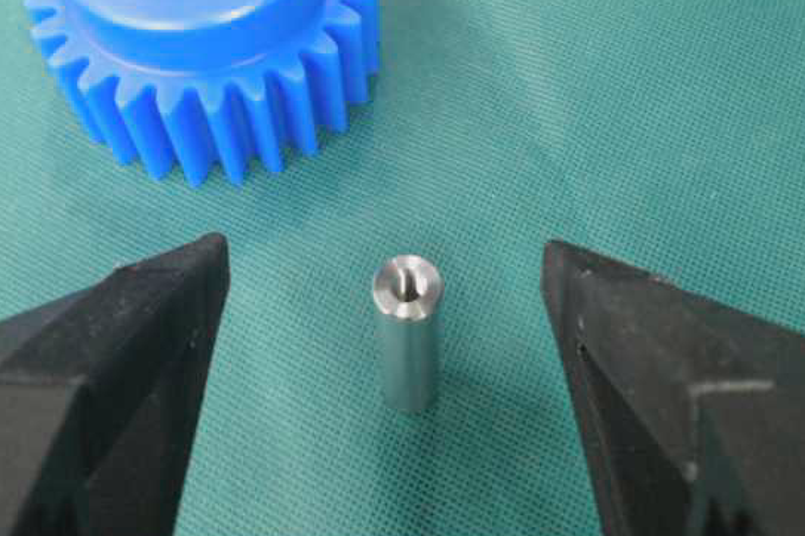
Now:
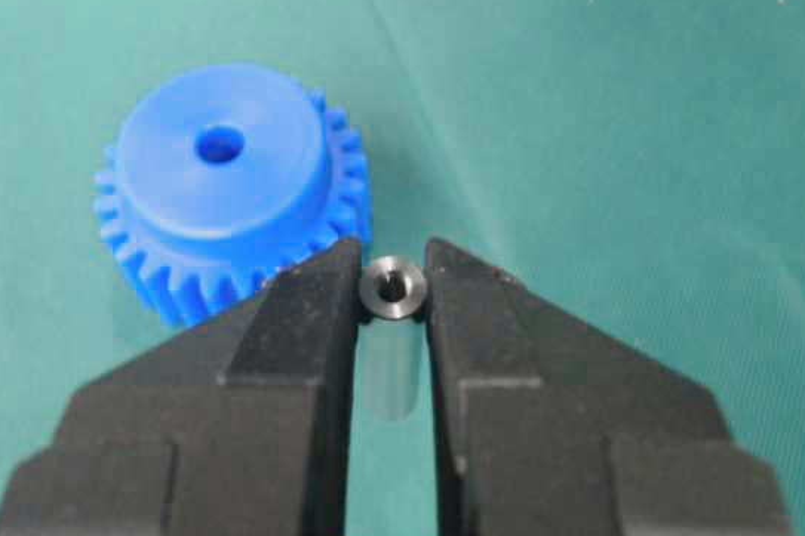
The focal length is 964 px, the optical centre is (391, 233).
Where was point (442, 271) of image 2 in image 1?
on the gripper
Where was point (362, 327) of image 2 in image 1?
moved
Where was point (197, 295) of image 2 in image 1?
[153, 112]
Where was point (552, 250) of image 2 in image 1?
[604, 87]
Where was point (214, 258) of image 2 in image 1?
[172, 62]
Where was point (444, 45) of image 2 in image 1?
out of view
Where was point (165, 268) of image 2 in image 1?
[112, 79]
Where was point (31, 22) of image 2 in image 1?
out of view
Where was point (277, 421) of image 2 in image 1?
on the gripper
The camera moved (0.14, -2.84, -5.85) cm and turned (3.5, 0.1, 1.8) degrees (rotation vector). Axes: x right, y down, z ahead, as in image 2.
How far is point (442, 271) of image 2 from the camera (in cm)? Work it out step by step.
Same point in image 1: it moves with the camera, so can't triangulate
Estimated depth ≈ 13.3 cm
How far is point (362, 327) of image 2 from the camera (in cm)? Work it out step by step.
Same point in image 1: it moved, so can't triangulate
Estimated depth ≈ 14.2 cm
